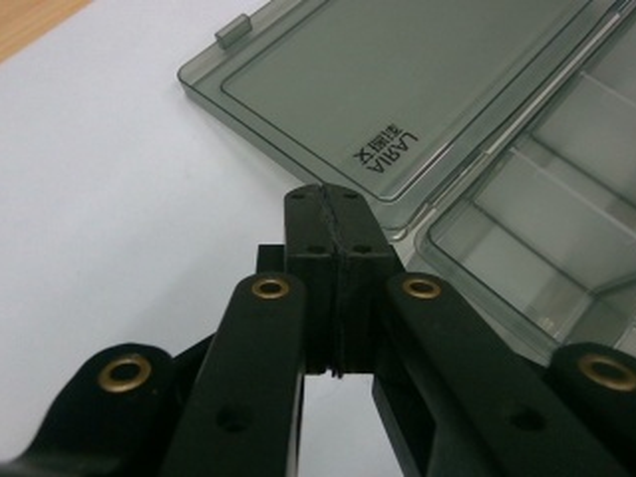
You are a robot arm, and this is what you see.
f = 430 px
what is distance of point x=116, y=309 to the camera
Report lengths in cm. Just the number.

17.1

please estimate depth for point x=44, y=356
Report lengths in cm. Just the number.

16.2

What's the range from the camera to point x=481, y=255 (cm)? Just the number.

18.6

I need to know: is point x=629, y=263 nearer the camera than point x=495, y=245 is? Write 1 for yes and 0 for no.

1

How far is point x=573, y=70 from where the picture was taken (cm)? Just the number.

17.2

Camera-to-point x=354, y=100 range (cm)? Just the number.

21.5

